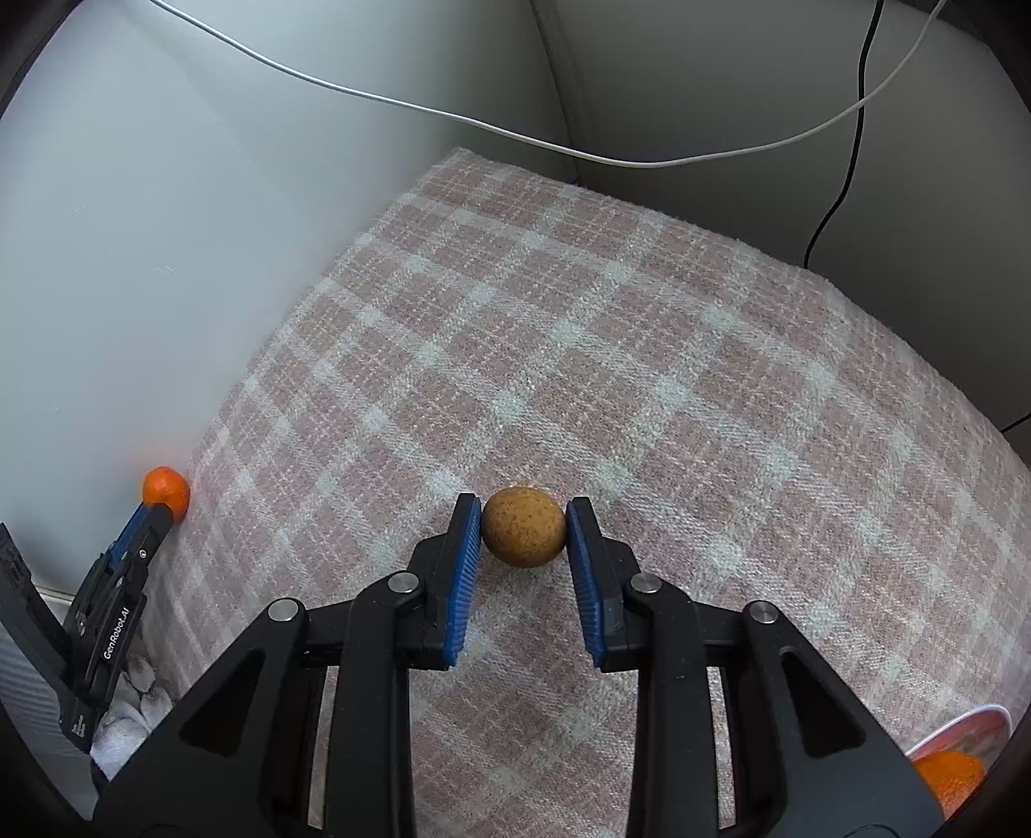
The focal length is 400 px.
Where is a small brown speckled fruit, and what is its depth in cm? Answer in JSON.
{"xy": [522, 526], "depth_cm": 10.7}
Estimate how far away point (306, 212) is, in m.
0.199
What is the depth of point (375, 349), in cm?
18.5
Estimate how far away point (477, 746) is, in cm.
10.5
